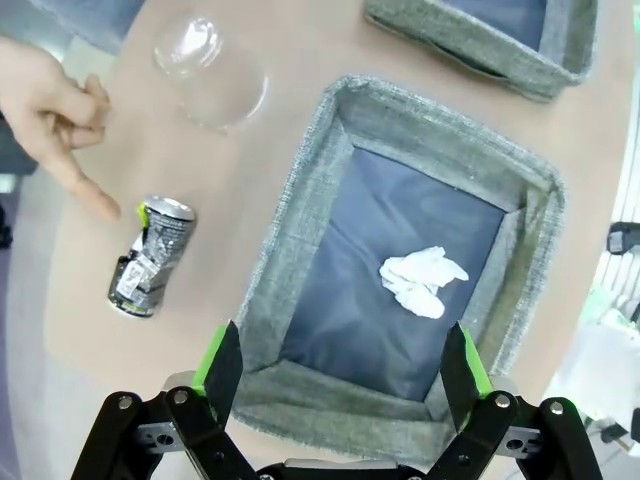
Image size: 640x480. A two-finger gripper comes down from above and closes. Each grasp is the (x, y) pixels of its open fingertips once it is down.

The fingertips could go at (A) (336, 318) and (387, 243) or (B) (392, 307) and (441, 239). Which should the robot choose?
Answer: B

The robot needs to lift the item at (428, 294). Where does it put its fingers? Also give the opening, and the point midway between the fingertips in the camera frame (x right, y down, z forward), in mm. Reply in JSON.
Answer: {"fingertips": [[393, 312], [445, 238]], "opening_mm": 83, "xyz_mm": [88, 26, 323]}

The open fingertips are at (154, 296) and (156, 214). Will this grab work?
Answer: No

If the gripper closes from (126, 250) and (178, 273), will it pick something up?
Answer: Yes

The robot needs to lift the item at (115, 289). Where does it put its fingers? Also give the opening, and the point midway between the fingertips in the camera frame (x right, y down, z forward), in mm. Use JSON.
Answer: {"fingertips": [[130, 240], [182, 271]], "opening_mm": 66, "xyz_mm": [-164, 9, 328]}

